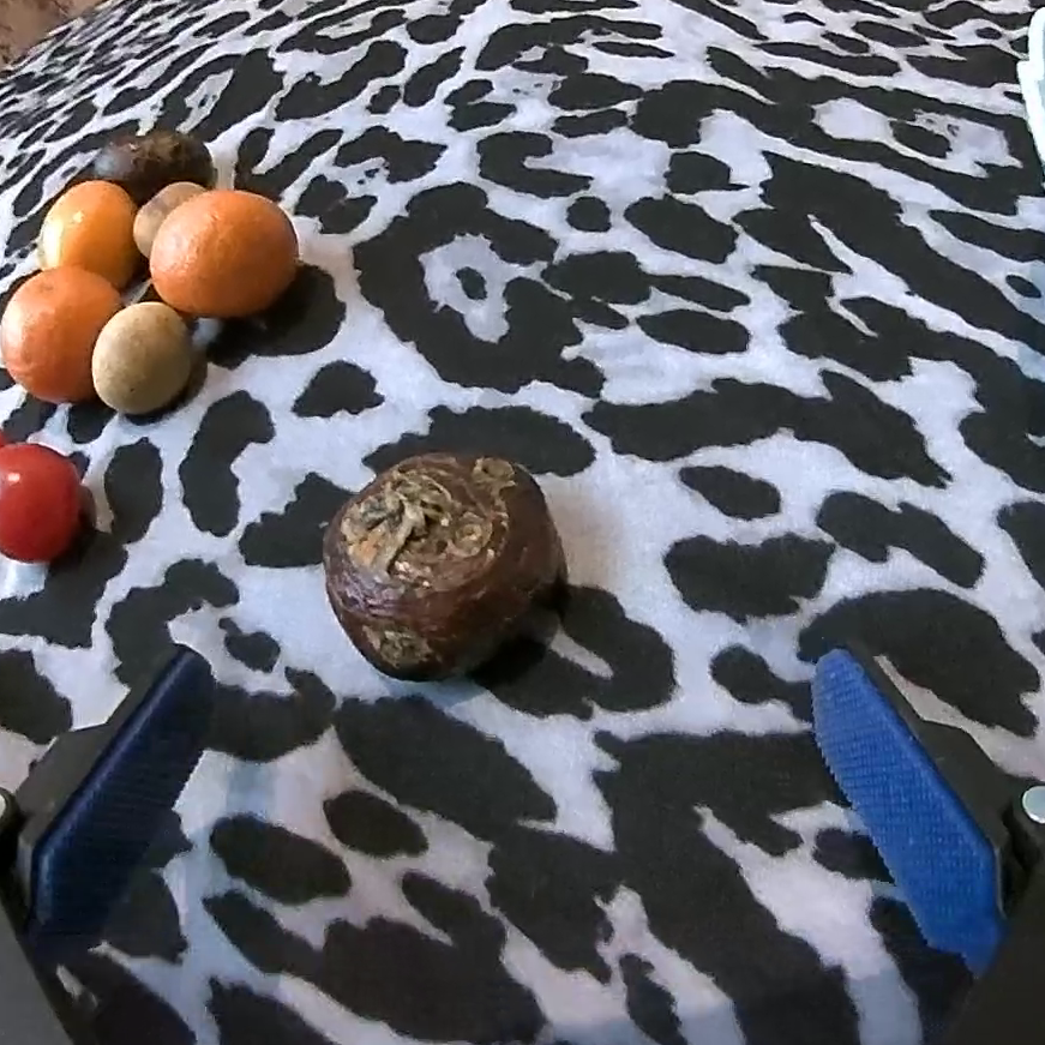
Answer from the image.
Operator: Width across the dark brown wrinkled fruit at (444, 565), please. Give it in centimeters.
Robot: 4.0 cm
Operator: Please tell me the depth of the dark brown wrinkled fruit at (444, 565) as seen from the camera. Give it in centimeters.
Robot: 11.5 cm
